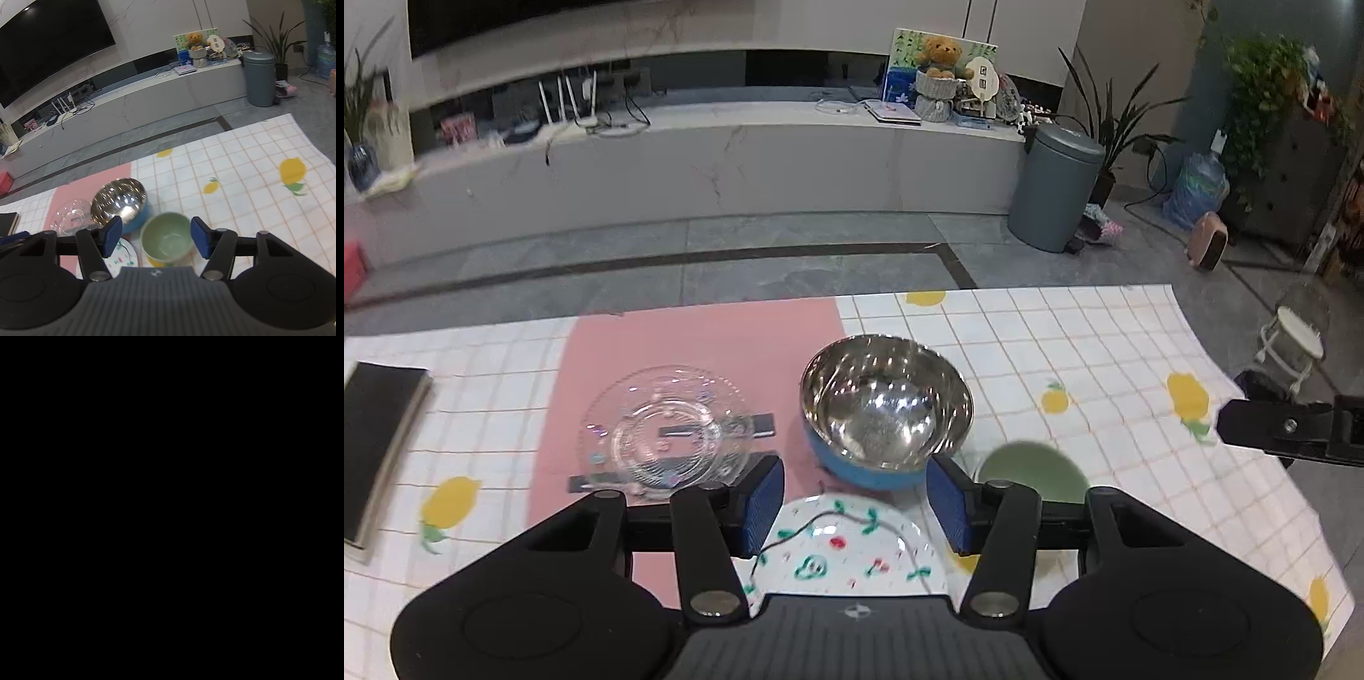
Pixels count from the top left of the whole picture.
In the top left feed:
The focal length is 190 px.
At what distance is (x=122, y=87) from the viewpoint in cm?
152.6

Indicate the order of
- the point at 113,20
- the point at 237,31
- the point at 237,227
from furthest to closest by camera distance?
the point at 237,31, the point at 113,20, the point at 237,227

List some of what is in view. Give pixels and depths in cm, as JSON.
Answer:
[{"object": "green bowl", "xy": [166, 237], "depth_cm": 36.2}, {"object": "blue steel-lined bowl", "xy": [119, 203], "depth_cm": 42.1}]

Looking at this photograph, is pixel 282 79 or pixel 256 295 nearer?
pixel 256 295

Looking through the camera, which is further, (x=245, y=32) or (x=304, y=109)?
(x=245, y=32)

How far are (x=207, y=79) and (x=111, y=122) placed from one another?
0.829 metres

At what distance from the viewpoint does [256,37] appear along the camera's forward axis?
136.0 cm

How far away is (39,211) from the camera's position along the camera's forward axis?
53.7 centimetres

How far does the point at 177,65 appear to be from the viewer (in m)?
1.539

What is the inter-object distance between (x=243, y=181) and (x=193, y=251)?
0.646ft

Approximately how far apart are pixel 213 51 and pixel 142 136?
3.025 ft

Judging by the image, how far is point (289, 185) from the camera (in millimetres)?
377

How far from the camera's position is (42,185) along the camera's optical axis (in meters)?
1.385

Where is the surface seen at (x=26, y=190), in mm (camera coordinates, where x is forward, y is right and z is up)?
(1420, -1286, -193)

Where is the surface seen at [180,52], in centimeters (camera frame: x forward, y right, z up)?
(141.3, 11.9, 96.7)

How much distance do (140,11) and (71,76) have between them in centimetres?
80.6

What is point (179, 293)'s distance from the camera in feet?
0.153

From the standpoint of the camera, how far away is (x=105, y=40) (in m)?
1.171
